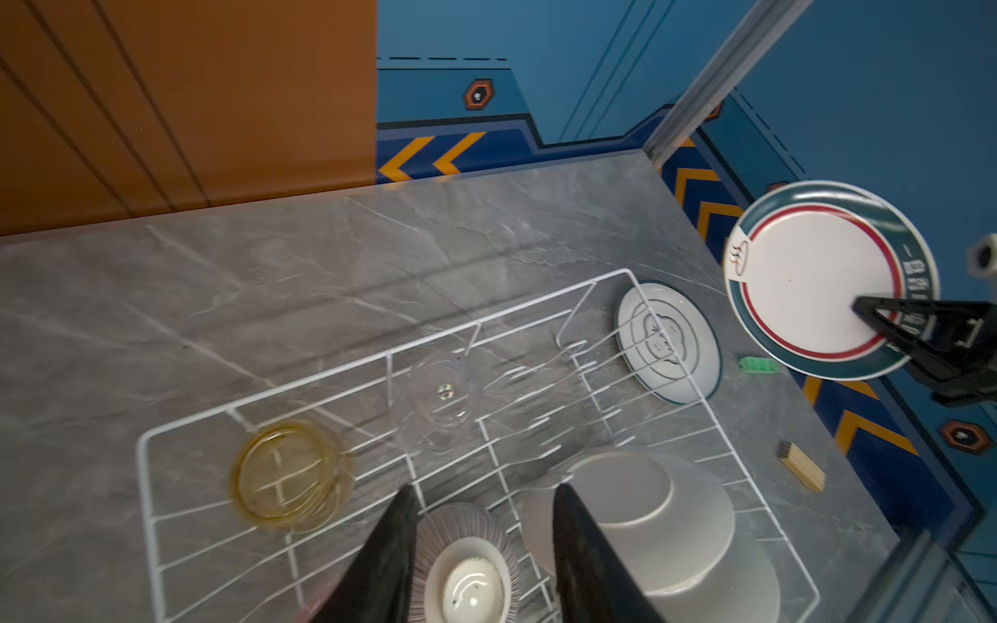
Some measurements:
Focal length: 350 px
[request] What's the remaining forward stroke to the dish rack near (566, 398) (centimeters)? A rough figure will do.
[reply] Approx. 28 cm
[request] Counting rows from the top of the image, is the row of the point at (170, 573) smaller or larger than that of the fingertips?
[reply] Larger
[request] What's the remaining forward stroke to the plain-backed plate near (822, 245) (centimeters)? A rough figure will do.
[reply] Approx. 27 cm
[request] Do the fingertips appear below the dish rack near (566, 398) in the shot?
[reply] Yes
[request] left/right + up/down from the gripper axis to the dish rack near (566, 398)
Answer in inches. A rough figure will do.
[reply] 4 in right, 8 in down
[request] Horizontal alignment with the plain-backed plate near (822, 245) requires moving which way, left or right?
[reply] Right
